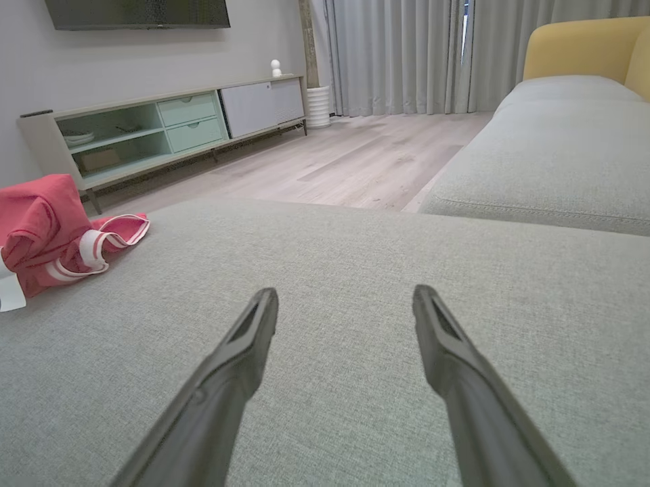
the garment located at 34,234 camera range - 31 cm
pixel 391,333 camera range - 23 cm
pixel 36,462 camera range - 19 cm
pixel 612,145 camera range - 61 cm
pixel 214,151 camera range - 257 cm
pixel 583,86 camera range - 151 cm
